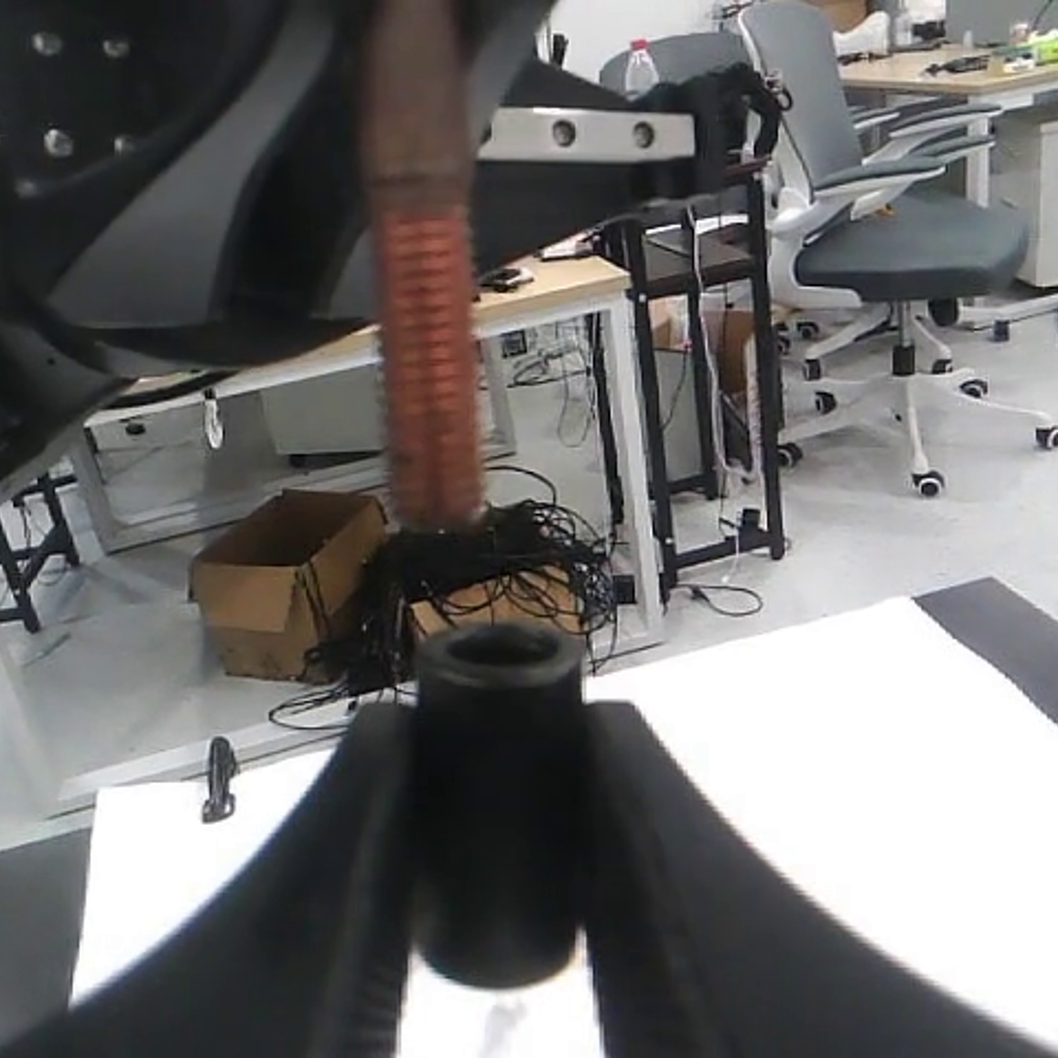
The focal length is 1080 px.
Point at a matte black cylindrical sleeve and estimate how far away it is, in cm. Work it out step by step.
Pixel: (499, 794)
Edge pixels: (501, 620), (501, 990)
Size in pixels = 990 − 620 = 370 px
True size ≈ 3.6 cm
Distance from the camera = focal length × true size / size in pixels = 1080 × 3.6 / 370 = 10.5 cm
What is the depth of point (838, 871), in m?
0.59
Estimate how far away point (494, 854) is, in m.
0.10
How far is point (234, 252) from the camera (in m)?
0.13
